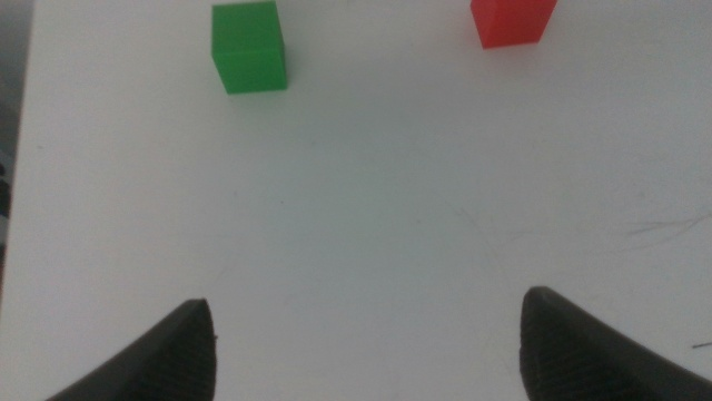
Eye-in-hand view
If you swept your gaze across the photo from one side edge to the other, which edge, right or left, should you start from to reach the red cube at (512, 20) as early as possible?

right

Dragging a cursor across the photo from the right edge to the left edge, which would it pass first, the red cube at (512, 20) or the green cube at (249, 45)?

the red cube

